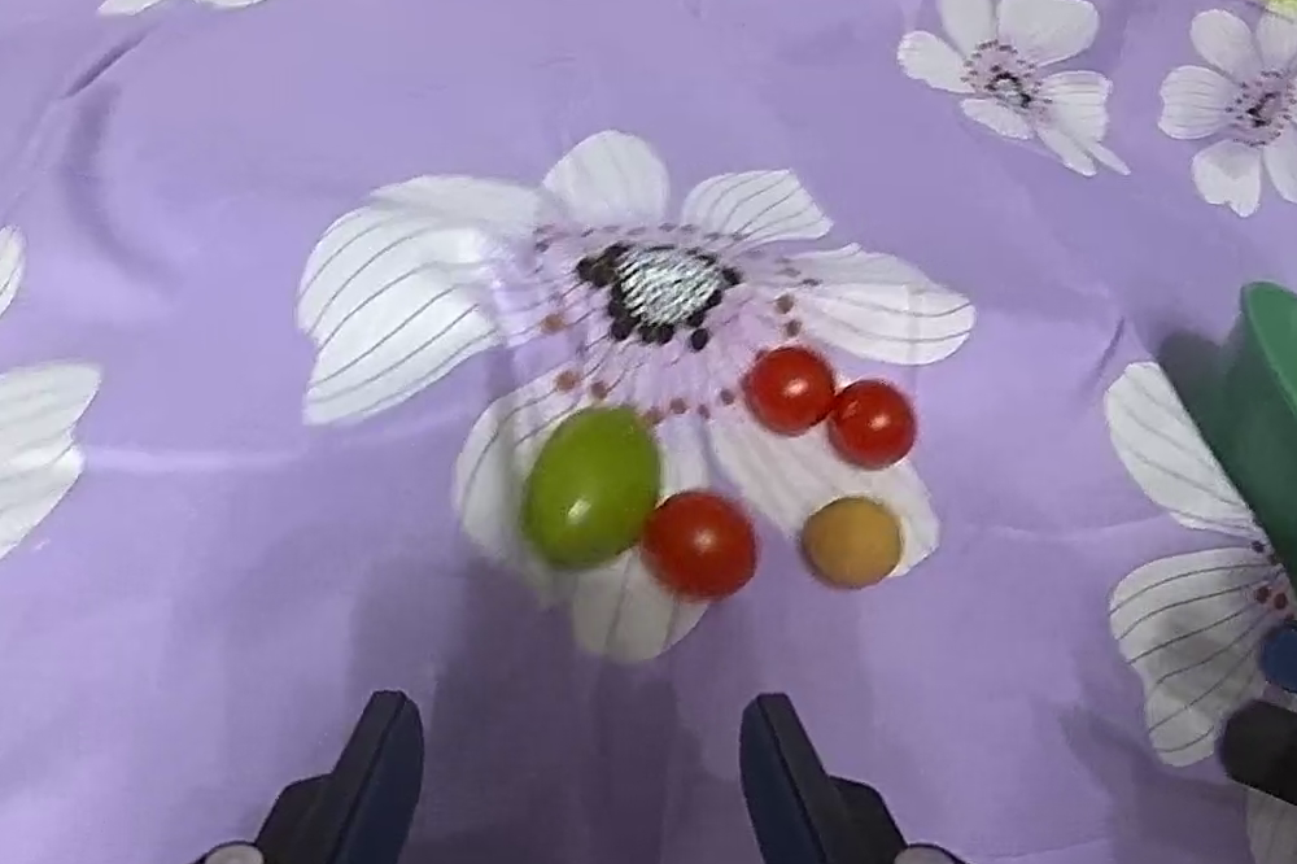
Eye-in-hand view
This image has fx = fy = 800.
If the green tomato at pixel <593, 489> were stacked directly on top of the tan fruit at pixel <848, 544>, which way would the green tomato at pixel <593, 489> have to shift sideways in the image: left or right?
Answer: right
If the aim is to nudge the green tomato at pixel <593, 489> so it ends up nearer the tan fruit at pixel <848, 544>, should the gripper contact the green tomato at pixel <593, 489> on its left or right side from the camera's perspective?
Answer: left
